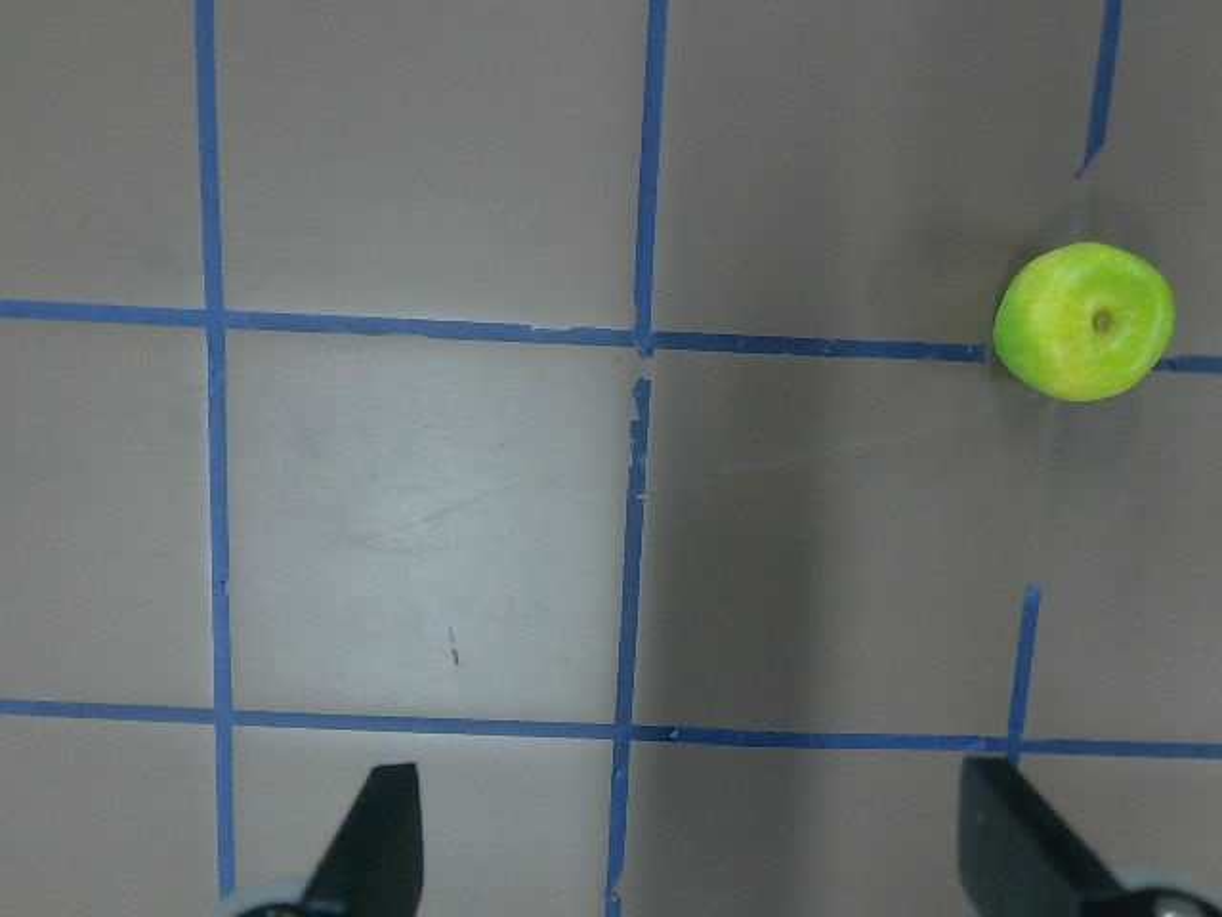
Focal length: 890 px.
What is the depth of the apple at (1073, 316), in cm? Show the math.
Real size ≈ 7.9 cm
Edges: (1011, 285), (1158, 358)
Size in pixels = sqrt((1158 - 1011)^2 + (358 - 285)^2) = 164 px
Depth = focal length * real size / size in pixels = 890 * 7.9 / 164 = 42.9 cm
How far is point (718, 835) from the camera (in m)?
0.552
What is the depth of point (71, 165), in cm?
48.1
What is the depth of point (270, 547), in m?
0.519
